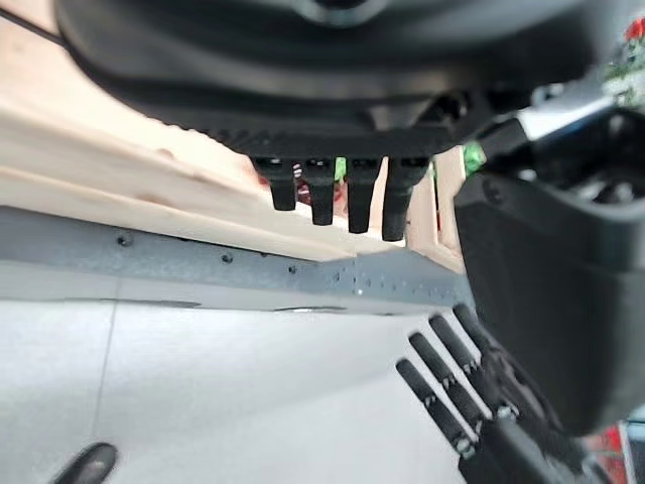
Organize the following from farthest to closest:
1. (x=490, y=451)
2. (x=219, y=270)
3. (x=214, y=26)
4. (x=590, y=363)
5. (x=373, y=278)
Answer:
(x=373, y=278) > (x=219, y=270) > (x=490, y=451) > (x=590, y=363) > (x=214, y=26)

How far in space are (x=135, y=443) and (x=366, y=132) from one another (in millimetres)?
734

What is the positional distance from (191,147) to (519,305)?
288 millimetres

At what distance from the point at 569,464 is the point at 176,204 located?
296 millimetres

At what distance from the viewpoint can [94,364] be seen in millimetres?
544

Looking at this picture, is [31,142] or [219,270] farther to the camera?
[219,270]

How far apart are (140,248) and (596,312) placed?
273 millimetres

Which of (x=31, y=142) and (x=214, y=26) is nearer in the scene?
(x=214, y=26)

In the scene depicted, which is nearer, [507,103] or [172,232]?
[507,103]

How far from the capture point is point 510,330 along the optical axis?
77 mm

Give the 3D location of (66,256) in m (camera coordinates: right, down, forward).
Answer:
(-0.185, 0.003, 0.211)

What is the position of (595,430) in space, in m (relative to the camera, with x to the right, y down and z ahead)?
(0.058, 0.040, 0.068)

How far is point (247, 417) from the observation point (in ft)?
2.384

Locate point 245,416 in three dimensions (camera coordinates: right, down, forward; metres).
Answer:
(-0.215, 0.386, 0.723)

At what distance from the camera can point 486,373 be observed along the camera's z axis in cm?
24.3

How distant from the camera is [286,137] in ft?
0.213

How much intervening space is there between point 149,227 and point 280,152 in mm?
194

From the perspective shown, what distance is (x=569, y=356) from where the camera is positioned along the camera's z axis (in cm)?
6.5

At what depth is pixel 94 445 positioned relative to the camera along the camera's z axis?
52.5cm

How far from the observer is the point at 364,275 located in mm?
474

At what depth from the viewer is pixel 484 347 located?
0.823 ft

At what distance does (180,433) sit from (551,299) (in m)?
0.754

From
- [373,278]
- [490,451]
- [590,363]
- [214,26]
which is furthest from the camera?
[373,278]
